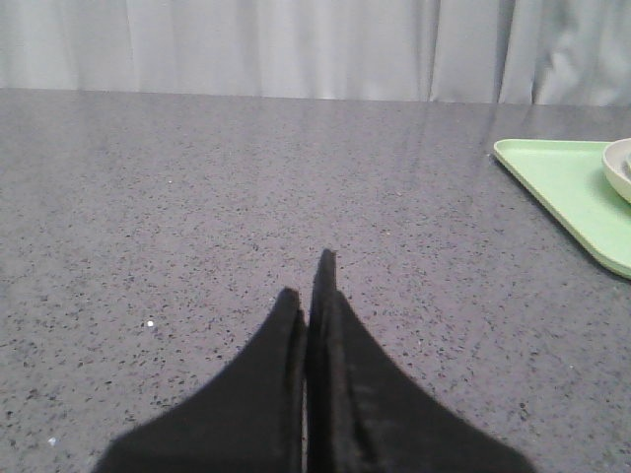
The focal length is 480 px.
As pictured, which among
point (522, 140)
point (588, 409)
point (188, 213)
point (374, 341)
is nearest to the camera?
point (374, 341)

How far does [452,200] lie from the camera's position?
0.443 metres

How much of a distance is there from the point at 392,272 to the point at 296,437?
273mm

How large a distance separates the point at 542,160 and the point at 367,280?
1.056 ft

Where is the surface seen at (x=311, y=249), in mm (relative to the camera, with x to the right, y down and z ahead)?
(-4, 26, 358)

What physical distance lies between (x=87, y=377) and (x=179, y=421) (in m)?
0.215

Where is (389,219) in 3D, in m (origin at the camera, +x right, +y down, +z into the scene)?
(0.062, 0.004, 0.405)

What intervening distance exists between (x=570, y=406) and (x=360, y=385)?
0.711ft

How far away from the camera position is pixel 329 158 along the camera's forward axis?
52.2 cm

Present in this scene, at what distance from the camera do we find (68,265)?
32.7 cm

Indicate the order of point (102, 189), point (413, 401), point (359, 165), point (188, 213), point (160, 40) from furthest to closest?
1. point (160, 40)
2. point (359, 165)
3. point (102, 189)
4. point (188, 213)
5. point (413, 401)

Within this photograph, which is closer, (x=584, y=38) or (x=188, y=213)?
(x=188, y=213)

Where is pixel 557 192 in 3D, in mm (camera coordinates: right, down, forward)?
(229, -21, 463)

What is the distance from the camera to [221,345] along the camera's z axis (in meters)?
0.267

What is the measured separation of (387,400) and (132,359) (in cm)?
22.1

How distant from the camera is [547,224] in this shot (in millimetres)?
410

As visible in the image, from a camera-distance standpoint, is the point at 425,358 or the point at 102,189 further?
the point at 102,189

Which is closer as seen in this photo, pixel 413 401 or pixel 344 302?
pixel 413 401

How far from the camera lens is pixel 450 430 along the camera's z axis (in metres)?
0.061

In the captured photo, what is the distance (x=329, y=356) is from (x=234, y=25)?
0.684 meters

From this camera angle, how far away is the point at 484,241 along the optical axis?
1.244 feet

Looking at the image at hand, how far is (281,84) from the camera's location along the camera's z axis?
0.734m

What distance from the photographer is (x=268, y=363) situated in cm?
7.9
